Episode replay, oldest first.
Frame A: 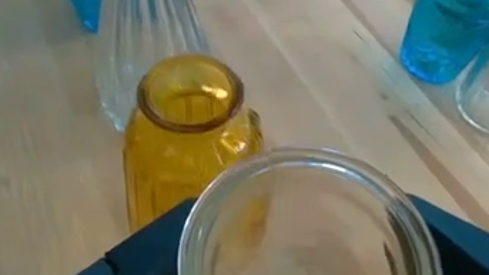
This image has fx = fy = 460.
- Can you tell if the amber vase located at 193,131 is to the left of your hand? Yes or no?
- yes
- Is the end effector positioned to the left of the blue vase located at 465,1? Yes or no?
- yes
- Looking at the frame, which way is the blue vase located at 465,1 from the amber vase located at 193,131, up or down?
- up
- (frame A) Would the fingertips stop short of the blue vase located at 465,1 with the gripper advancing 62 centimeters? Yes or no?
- no
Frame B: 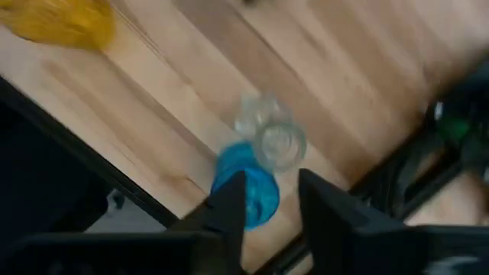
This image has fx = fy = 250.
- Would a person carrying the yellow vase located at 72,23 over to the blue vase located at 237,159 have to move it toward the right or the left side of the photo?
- right
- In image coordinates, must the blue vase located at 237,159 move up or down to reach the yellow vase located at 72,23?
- up
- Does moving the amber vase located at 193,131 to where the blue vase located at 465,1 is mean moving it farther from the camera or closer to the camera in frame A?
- farther
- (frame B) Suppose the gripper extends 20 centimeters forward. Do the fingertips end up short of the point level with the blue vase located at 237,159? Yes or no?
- no
